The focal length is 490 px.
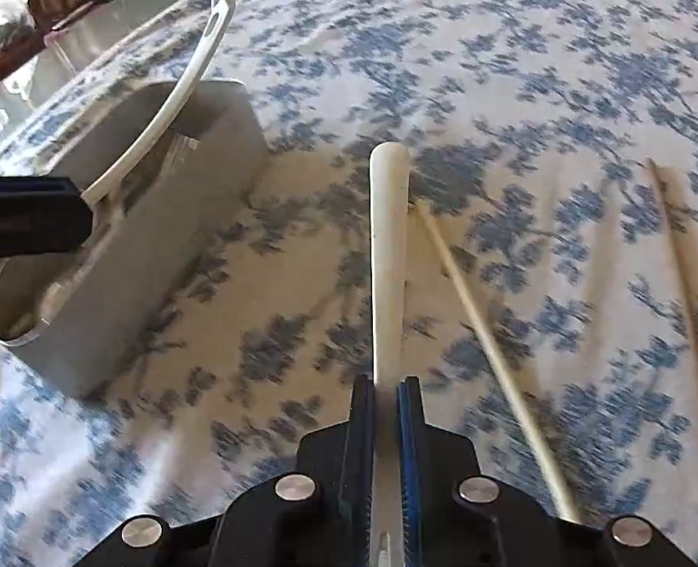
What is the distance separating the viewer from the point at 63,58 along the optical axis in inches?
26.63

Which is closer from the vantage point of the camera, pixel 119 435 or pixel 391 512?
pixel 391 512

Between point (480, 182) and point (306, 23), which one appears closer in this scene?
point (480, 182)

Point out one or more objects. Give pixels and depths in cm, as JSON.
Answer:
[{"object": "fork", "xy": [389, 253], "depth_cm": 14.3}]

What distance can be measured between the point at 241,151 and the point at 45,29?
69.96 inches

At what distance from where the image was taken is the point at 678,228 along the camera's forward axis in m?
0.215

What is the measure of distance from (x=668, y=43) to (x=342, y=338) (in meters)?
0.392

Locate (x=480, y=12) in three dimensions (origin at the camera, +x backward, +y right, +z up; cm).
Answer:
(-41.6, 12.5, 26.6)

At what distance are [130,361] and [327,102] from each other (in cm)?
23.2

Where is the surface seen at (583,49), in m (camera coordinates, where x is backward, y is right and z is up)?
(-0.341, 0.192, 0.195)

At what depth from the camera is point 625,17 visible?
37.3cm

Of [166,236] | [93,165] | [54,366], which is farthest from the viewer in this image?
[93,165]

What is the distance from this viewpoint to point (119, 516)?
185 mm

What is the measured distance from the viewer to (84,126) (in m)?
0.444

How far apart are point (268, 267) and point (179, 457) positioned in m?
0.109

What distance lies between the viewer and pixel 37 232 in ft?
0.393

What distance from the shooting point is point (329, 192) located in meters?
0.283

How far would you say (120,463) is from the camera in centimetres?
20.2
